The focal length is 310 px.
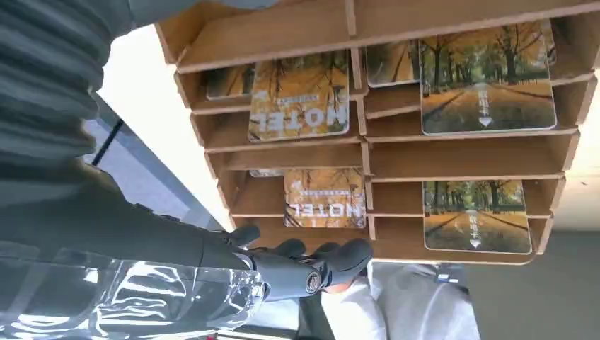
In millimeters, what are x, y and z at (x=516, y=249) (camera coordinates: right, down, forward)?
(117, 42, 165)

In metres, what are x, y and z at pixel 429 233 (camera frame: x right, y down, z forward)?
(0.076, 0.036, 0.179)

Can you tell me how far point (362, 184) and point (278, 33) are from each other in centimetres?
10.1

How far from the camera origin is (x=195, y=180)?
1.366 feet

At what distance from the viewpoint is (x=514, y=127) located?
134 mm

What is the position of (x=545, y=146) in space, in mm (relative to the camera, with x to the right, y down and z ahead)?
(135, -14, 167)

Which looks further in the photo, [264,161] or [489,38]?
[264,161]

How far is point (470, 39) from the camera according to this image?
0.489 ft

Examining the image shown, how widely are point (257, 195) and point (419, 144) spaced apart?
0.378 ft

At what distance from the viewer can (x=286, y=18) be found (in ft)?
0.573

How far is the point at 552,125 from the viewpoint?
5.10 inches

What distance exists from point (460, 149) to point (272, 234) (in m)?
0.136

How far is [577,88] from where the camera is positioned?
13.9 cm

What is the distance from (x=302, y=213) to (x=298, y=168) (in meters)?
0.029

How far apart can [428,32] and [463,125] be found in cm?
4.5

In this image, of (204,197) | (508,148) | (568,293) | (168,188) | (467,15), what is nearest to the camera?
(467,15)

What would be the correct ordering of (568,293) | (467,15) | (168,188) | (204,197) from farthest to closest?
(168,188) → (204,197) → (568,293) → (467,15)

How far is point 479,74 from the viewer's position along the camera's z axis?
0.143m

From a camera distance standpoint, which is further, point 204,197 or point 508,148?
point 204,197

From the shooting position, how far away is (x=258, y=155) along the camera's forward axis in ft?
0.689

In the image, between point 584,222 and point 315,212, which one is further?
point 584,222

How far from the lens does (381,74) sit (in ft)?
0.526
